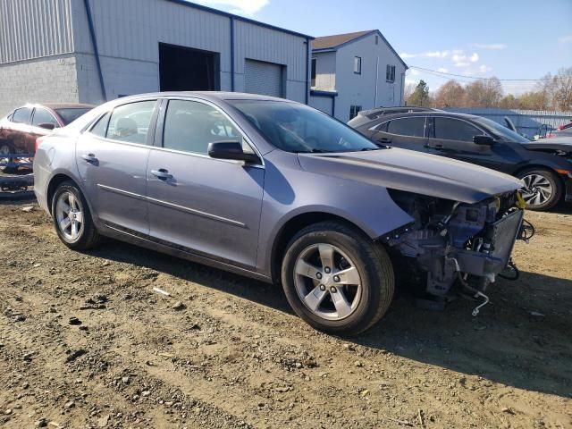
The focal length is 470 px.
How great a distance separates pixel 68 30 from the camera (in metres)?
15.2

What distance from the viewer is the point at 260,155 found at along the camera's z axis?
144 inches

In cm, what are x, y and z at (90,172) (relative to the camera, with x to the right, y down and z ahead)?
(-195, -42, 474)

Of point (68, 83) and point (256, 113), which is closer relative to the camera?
point (256, 113)

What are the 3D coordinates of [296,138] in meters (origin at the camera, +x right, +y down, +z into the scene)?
(0.09, -0.64, 3.96)

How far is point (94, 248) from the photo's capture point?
5.20m

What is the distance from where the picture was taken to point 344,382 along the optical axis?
9.37 feet

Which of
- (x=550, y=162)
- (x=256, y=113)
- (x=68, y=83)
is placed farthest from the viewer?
(x=68, y=83)

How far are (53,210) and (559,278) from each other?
537 cm

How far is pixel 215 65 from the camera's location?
20.5m

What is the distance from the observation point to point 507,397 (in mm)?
2750

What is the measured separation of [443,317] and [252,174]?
1898 millimetres

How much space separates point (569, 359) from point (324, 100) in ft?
91.5

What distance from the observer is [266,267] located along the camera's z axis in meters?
3.64

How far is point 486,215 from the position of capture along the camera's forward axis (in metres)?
3.34

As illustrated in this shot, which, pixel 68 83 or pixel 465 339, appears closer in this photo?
pixel 465 339

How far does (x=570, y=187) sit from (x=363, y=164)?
584cm

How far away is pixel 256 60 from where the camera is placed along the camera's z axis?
2239cm

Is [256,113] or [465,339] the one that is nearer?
[465,339]

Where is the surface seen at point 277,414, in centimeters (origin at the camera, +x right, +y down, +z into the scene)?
(-5, 107, 255)

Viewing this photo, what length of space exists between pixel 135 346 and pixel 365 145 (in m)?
2.67

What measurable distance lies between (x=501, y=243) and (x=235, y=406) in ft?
7.27

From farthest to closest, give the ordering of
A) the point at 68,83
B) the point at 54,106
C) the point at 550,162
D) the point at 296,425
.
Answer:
1. the point at 68,83
2. the point at 54,106
3. the point at 550,162
4. the point at 296,425
